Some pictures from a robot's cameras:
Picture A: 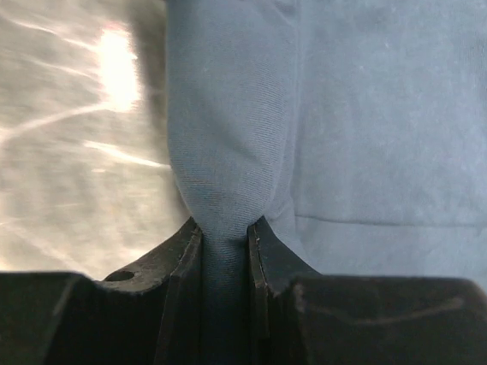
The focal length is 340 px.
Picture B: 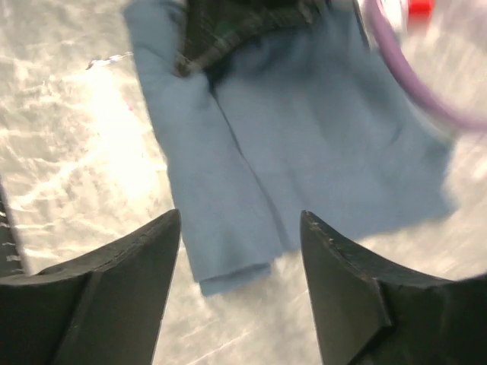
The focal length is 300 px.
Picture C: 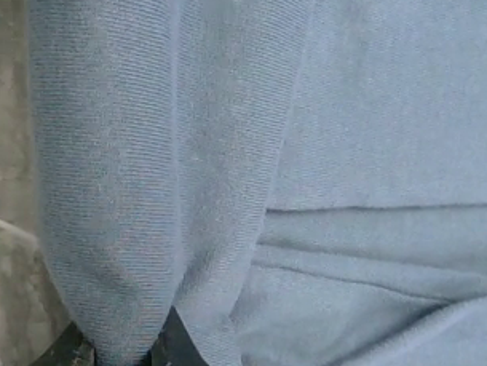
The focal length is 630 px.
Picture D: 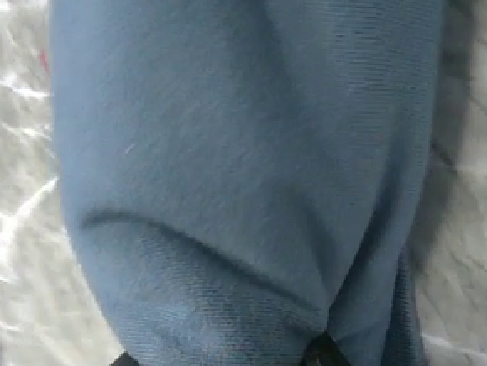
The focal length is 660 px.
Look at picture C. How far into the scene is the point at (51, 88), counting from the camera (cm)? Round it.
Close to 12 cm.
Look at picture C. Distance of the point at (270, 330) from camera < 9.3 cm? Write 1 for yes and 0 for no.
0
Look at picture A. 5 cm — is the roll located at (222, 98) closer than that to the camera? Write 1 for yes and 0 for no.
0
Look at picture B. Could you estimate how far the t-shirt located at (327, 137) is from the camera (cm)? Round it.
About 28 cm.
